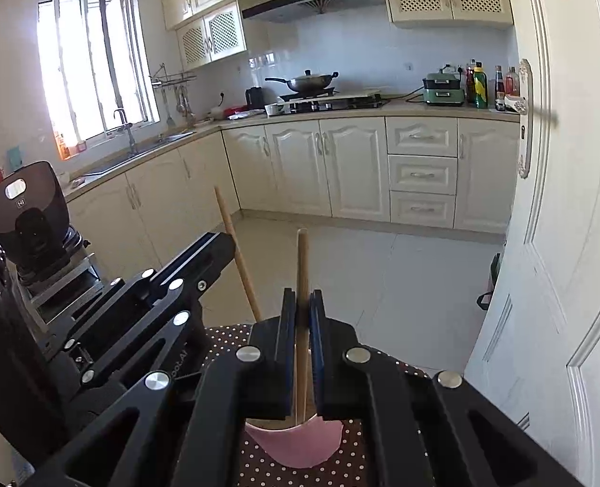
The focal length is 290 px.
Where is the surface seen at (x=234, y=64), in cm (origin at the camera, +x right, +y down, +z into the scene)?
(-56.3, -152.0, 213.9)

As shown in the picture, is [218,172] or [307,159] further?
[218,172]

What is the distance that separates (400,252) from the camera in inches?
62.40

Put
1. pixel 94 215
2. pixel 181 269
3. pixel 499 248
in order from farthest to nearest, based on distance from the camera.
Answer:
pixel 499 248 > pixel 94 215 > pixel 181 269

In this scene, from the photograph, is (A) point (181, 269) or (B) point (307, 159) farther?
(B) point (307, 159)

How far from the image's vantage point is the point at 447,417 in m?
0.056

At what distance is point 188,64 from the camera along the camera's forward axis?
205.7cm

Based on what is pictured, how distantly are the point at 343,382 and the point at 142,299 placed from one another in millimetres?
115

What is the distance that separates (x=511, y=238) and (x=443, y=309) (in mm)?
686

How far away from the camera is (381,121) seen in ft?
4.748

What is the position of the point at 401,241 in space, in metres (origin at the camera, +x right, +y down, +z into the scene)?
(0.600, -0.007, 1.671)

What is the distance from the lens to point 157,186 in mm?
1577

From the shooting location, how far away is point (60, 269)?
0.674 m

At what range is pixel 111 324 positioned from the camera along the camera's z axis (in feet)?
0.409

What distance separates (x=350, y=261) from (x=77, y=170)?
6.154ft

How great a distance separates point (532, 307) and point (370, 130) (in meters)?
1.318

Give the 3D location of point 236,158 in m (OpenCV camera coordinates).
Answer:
(-0.464, -0.615, 2.037)

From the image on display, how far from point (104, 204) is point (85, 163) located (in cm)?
63.3

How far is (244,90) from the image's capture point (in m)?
2.236

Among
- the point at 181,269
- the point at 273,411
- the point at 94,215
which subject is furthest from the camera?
the point at 94,215

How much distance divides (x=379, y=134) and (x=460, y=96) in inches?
20.84

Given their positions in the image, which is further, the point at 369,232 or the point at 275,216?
the point at 275,216

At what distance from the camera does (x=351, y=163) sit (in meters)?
1.669
